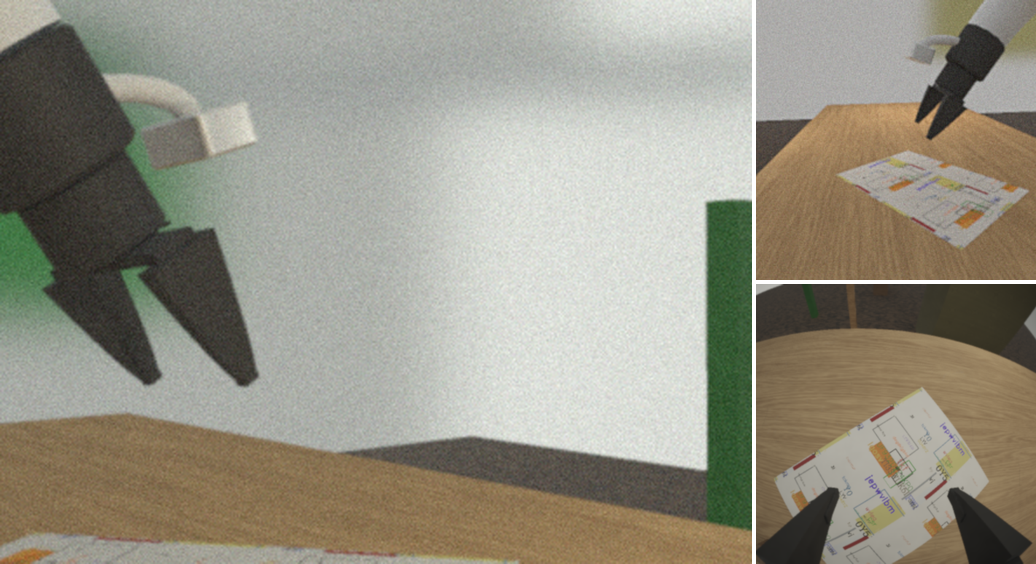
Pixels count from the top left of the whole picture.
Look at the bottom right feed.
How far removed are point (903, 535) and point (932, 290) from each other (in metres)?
1.469

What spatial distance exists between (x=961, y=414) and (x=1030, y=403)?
0.936 ft

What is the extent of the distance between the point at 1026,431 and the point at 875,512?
378 millimetres

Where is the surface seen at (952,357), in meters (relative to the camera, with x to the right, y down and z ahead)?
(0.132, -0.149, 0.304)

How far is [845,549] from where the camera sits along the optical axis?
15.6cm

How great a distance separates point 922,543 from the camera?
0.574 ft

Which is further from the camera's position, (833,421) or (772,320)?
(772,320)

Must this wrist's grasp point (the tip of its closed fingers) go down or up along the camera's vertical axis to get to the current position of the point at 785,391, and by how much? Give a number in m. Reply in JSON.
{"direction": "up", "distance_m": 0.113}

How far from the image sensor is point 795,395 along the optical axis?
0.725 ft

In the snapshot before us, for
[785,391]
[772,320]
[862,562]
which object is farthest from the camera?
[772,320]

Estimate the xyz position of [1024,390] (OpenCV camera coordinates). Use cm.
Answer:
(38.4, -9.5, 32.5)

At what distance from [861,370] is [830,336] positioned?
0.132m

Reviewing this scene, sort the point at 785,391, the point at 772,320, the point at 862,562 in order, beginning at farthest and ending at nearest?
the point at 772,320 → the point at 785,391 → the point at 862,562

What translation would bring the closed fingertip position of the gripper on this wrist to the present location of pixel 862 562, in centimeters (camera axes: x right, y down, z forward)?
(-4.1, 15.3, 5.1)

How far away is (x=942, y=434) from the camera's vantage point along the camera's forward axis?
23.7 cm

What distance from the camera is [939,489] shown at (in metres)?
0.207

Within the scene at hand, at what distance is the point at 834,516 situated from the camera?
17.2 cm

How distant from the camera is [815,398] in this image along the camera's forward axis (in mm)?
225

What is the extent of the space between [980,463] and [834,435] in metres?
0.249

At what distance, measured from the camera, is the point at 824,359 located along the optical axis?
0.254 m

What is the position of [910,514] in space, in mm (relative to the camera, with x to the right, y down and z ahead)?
(24, 129, 189)

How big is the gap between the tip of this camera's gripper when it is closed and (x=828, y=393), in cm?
20.2

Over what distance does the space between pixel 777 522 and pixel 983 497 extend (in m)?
0.344

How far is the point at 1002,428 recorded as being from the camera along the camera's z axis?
0.263m

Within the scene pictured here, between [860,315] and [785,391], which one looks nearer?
[785,391]
